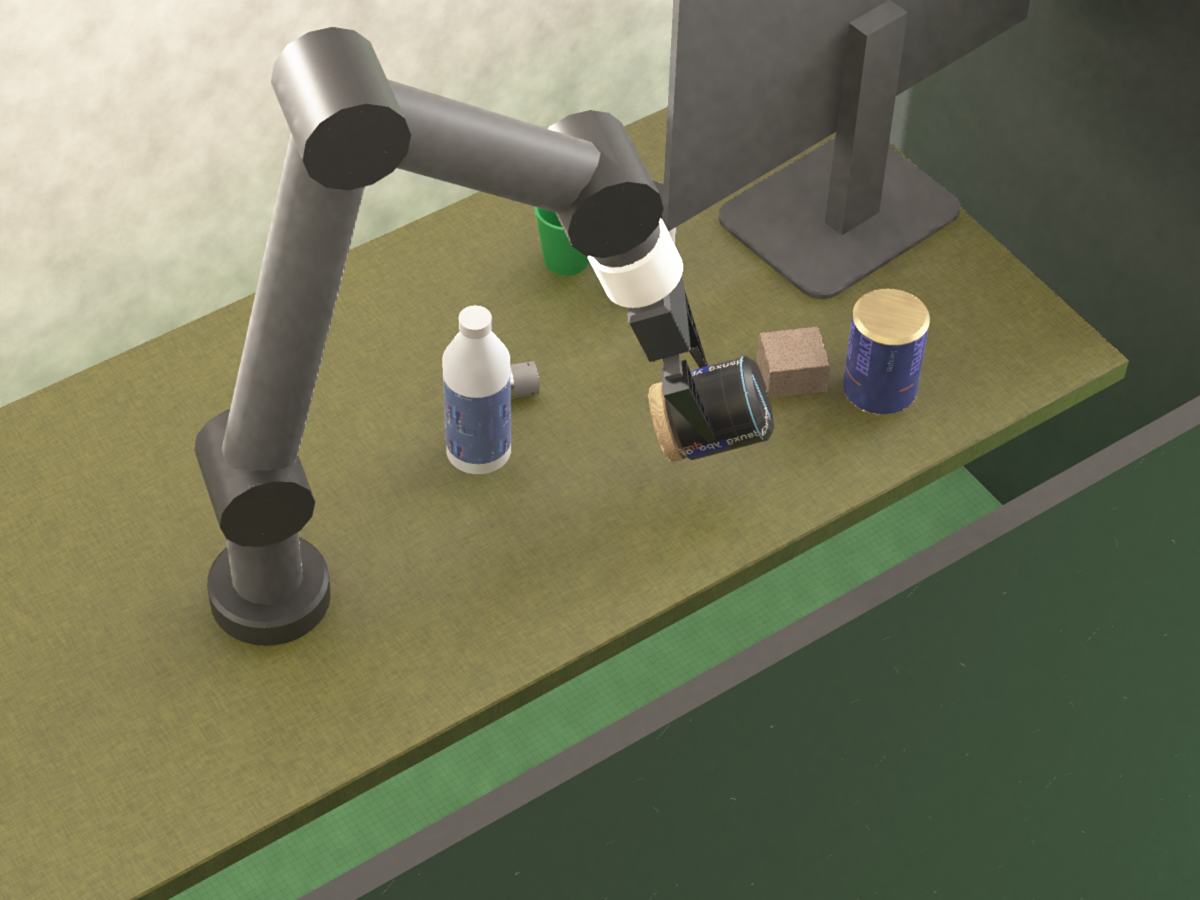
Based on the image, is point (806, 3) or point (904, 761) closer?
point (904, 761)

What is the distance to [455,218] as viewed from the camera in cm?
266.1

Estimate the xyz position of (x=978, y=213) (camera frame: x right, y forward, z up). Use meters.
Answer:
(0.445, 2.973, 0.278)

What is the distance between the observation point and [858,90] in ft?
8.170

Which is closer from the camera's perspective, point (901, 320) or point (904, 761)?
point (904, 761)

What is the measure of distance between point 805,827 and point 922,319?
0.701 m

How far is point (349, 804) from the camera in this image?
9.542 ft

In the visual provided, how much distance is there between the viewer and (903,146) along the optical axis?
3.049m

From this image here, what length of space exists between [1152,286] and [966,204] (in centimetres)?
31.4

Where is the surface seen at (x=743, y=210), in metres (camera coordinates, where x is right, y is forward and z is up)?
(0.151, 2.663, 0.252)

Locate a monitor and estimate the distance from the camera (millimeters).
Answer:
[796,97], 2469 millimeters

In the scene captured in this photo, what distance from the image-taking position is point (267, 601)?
7.486 ft

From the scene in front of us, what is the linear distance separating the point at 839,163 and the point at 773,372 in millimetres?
250

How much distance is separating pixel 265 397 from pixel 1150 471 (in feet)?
2.384

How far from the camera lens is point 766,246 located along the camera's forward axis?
8.624 ft

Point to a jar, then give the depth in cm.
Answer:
[724, 407], 230.5 cm

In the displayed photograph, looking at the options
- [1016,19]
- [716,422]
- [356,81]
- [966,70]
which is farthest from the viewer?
[966,70]

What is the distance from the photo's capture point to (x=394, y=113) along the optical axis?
73.97 inches

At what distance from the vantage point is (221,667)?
2283mm
